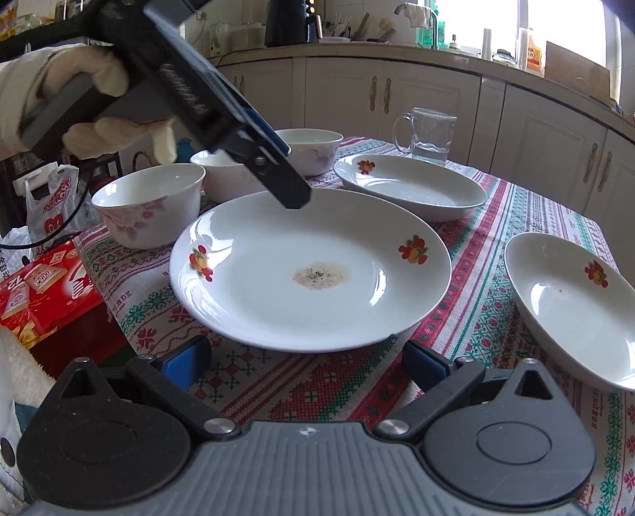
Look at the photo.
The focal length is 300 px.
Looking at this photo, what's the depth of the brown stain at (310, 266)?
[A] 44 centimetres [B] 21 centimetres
B
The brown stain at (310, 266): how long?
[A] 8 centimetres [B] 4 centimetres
B
